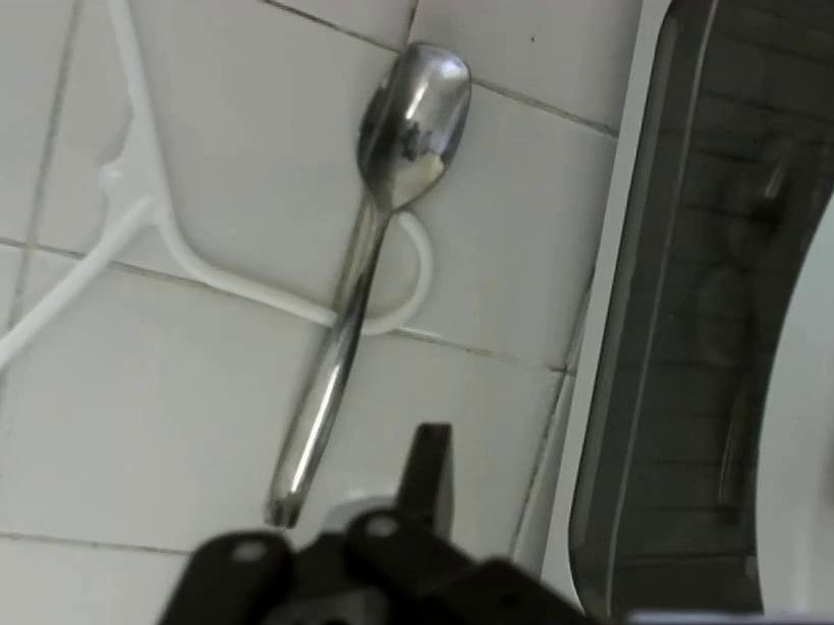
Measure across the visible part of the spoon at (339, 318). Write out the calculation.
Real size ≈ 20.5 cm
Opposite edges: (265, 516), (441, 48)
Size in the image = sqrt((441 - 265)^2 + (516 - 48)^2) = 500 px
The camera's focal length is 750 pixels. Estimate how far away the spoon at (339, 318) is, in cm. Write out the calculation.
Distance from the camera = focal length * real size / size in the image = 750 * 20.5 / 500 = 30.8 cm
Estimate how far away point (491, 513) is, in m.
0.364
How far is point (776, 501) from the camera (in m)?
0.170
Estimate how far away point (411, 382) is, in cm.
33.4
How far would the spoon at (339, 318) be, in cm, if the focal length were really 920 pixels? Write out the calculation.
Distance from the camera = focal length * real size / size in the image = 920 * 20.5 / 500 = 37.7 cm
